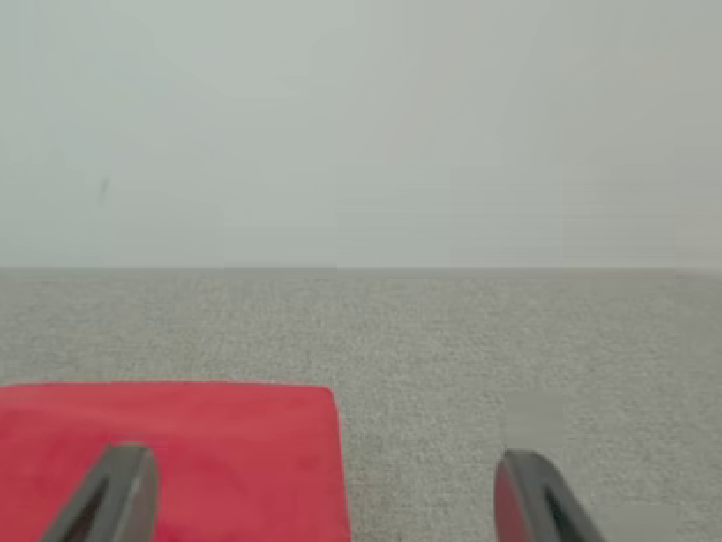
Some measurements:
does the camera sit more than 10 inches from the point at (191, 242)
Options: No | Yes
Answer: Yes
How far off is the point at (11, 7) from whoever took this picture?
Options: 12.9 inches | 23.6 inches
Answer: 23.6 inches
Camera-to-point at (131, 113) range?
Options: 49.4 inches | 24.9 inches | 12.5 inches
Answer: 24.9 inches
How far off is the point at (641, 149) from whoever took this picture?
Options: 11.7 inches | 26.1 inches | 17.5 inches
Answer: 26.1 inches
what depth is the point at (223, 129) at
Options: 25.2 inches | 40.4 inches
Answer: 25.2 inches
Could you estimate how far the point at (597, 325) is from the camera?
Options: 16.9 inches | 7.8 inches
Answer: 16.9 inches
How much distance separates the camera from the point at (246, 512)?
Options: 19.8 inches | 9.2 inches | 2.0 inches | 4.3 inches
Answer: 9.2 inches
